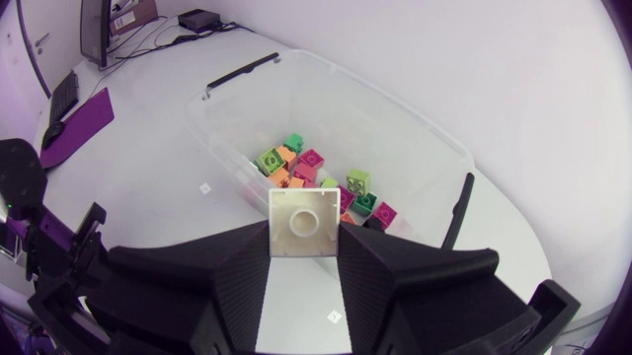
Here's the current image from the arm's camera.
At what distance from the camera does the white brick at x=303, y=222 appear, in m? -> 0.098
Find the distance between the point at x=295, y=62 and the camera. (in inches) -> 11.5
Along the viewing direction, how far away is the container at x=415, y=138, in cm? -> 24.6
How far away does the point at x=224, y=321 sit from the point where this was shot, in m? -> 0.044
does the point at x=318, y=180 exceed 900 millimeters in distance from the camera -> nope
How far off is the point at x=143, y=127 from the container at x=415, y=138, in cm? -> 53.4
